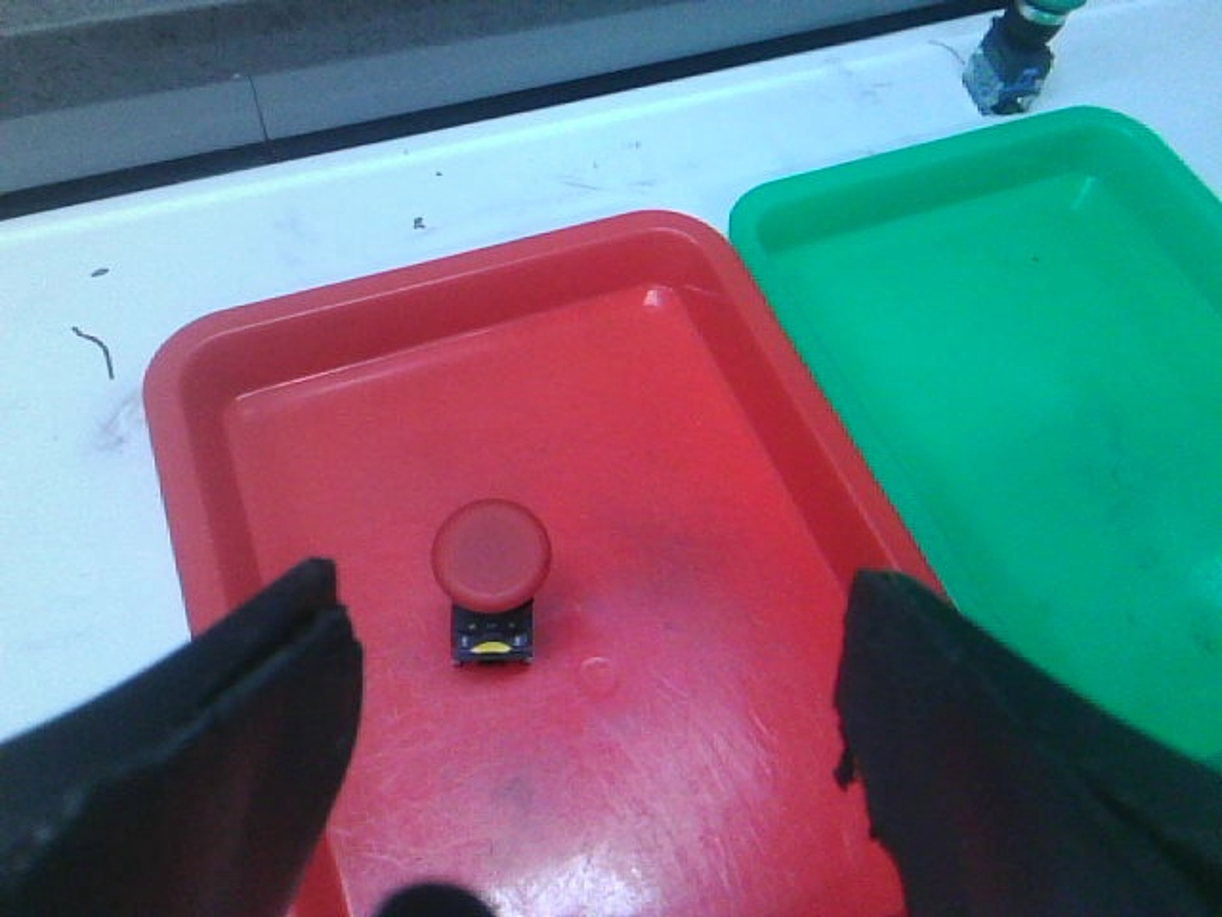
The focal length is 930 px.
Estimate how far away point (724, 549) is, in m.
0.39
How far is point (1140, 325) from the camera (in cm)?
47.5
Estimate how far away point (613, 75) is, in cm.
53.8
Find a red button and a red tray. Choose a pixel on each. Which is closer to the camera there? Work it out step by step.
Red button: at (489, 549), depth ~ 29.7 cm
Red tray: at (600, 373), depth ~ 42.9 cm
Depths: 29.7 < 42.9
Closer to the camera: red button
